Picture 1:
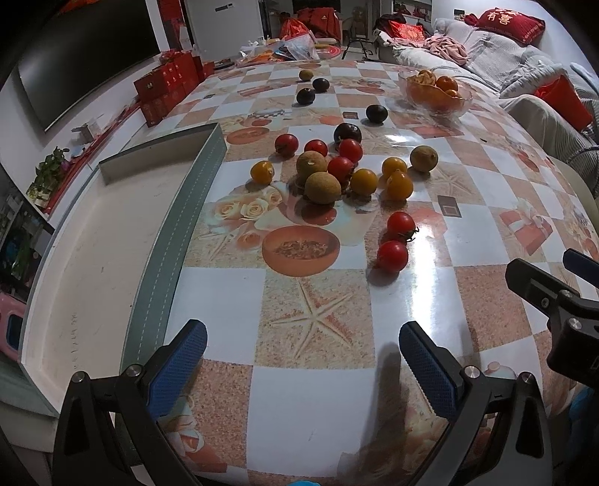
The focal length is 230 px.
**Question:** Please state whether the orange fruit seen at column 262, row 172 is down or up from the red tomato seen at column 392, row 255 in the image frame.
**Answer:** up

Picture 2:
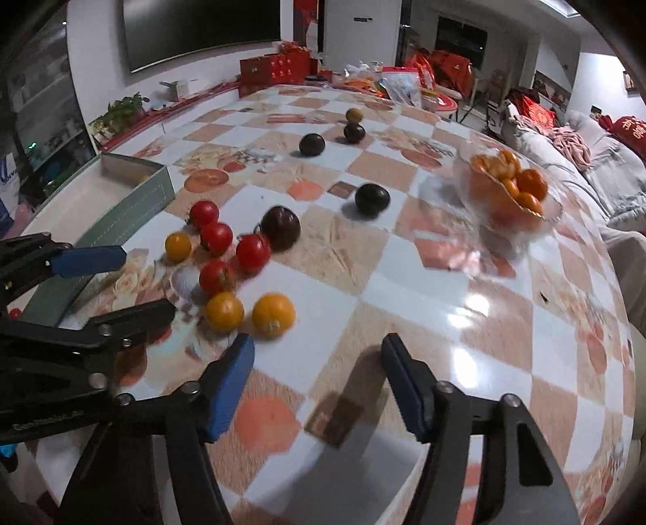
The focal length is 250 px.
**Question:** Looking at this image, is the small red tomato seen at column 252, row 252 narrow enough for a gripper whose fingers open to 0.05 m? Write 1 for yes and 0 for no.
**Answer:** 1

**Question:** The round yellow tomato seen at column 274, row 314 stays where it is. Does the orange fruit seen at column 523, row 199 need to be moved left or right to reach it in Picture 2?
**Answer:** left

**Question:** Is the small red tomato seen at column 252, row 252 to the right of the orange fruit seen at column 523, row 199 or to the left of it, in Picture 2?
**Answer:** left

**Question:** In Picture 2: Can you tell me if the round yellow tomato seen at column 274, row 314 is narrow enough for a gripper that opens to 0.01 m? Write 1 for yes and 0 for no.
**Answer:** 0

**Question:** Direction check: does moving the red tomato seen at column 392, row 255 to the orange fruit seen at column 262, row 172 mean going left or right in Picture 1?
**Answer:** left

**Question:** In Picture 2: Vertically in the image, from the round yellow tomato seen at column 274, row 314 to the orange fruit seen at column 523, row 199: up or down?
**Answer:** up

